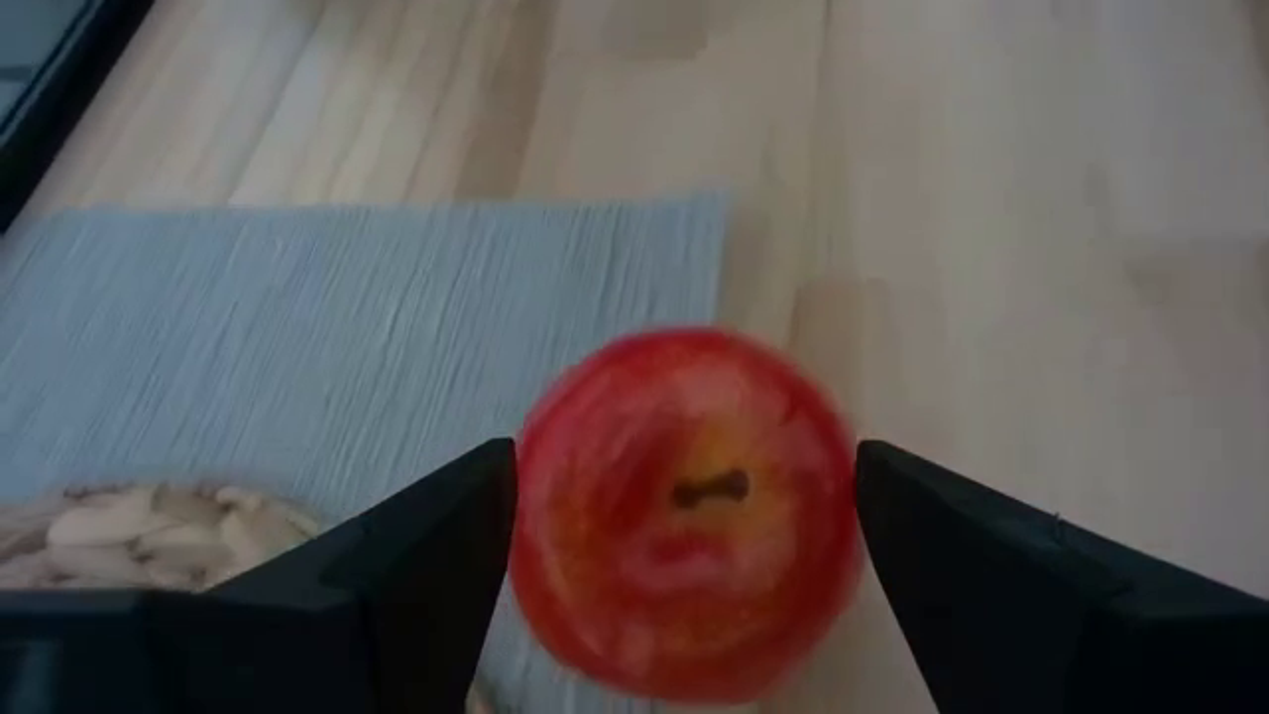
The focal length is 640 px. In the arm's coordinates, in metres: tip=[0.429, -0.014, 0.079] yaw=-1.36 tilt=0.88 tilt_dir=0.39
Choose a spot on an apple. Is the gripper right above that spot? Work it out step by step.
Apple: at (687, 520)
Going straight down, the gripper lands at: (706, 493)
Offset right in the image ≈ -0.004 m
Offset up in the image ≈ -0.004 m
Image right, in the arm's axes = (cos(yaw), sin(yaw)) = (cos(-1.36), sin(-1.36)) = (0.209, -0.978)
Image up, in the arm's axes = (-sin(yaw), cos(yaw)) = (0.978, 0.209)
Move = offset right · image right + offset up · image up = -0.004 · (0.209, -0.978) + (-0.004) · (0.978, 0.209) = (-0.005, 0.003) m
Goal = tip + move = (0.429, -0.014) + (-0.005, 0.003) = (0.424, -0.011) m
Distance to move = √((-0.005)² + 0.003²) = 0.006 m
Lined up (within 0.02 m)? 0.006 < 0.02, so yes
